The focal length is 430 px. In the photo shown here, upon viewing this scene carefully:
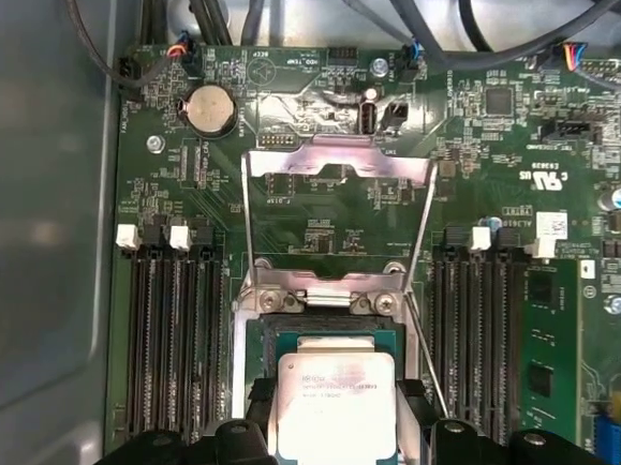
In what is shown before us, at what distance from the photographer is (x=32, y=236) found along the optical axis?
0.13 metres

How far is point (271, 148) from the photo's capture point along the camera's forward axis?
180 mm

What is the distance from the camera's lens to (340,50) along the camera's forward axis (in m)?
0.18

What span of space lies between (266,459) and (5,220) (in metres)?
0.10

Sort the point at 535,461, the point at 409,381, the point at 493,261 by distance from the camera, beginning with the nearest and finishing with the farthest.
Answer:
the point at 535,461 → the point at 409,381 → the point at 493,261

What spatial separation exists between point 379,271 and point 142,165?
110mm

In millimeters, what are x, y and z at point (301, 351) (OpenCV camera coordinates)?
(-3, 44, 158)

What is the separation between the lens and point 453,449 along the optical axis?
9.8 cm

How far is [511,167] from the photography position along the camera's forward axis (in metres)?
0.18

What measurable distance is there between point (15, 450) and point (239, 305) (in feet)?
0.28

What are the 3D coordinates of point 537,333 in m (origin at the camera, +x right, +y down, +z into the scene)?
(0.086, 0.038, 0.160)

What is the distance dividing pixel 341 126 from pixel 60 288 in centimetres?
12.4

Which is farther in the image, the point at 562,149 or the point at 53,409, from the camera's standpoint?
the point at 562,149

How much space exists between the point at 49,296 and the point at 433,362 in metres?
0.14

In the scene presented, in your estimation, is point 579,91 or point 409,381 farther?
point 579,91

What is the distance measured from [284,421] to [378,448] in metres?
0.04

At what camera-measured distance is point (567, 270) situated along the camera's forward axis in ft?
0.48

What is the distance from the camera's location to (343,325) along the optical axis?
0.16 m

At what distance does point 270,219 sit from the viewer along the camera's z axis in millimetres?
179

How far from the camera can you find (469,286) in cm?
17.4

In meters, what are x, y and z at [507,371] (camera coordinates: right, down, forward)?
(0.080, 0.056, 0.171)

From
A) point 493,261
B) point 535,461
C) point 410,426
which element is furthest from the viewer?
point 493,261

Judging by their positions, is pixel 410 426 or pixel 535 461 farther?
pixel 410 426
